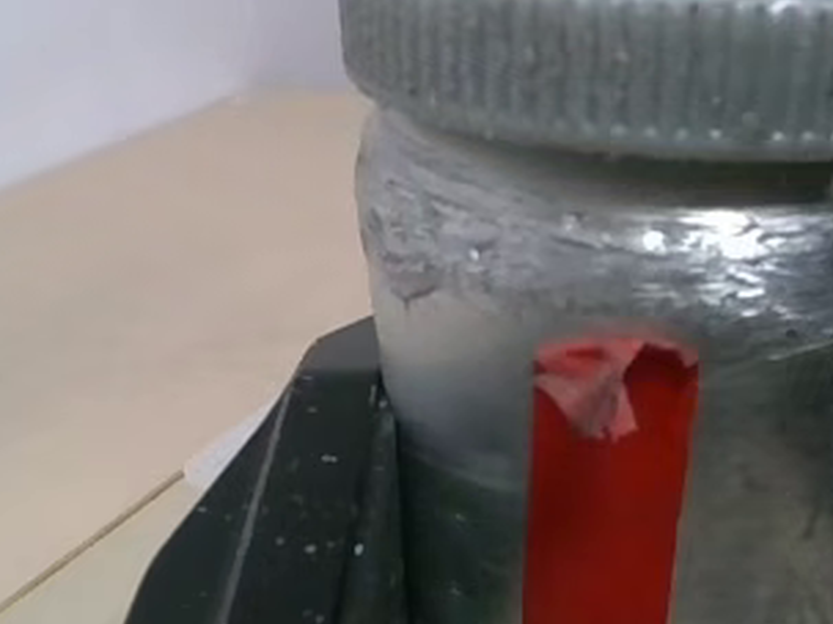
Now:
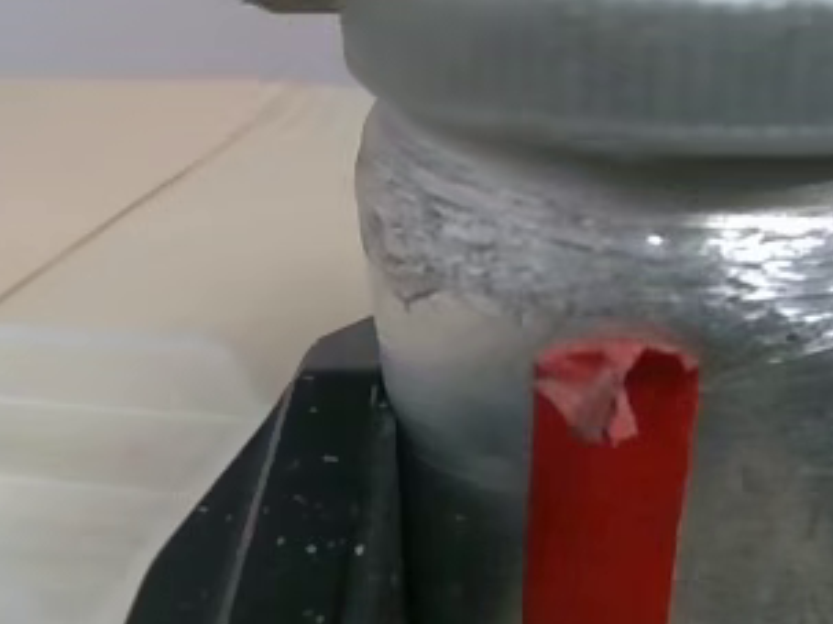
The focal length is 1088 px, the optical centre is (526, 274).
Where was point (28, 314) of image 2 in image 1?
hidden
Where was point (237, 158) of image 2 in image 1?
hidden
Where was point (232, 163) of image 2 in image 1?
hidden
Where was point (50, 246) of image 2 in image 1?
hidden
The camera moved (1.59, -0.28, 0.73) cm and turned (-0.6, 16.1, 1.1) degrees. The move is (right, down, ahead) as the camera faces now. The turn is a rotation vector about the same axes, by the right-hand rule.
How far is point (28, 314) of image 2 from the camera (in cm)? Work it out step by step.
In image 1: hidden, so can't triangulate
Depth by eye ~ 38.6 cm
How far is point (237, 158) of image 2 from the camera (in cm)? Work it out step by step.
In image 1: hidden, so can't triangulate
Depth by eye ~ 55.2 cm
